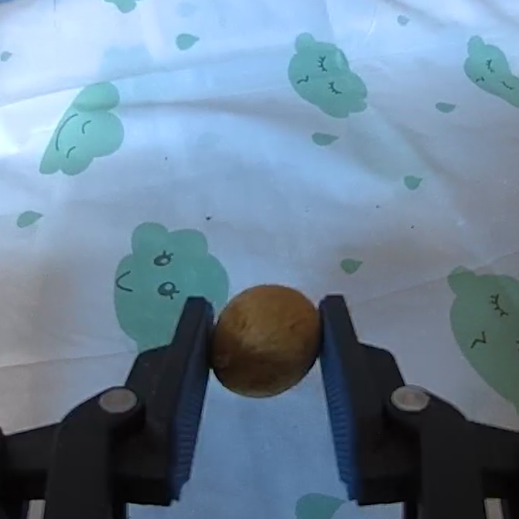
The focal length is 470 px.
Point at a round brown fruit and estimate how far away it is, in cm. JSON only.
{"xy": [267, 337], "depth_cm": 10.0}
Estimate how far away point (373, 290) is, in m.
0.168
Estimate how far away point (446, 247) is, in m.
0.180
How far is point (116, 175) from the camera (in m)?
0.224
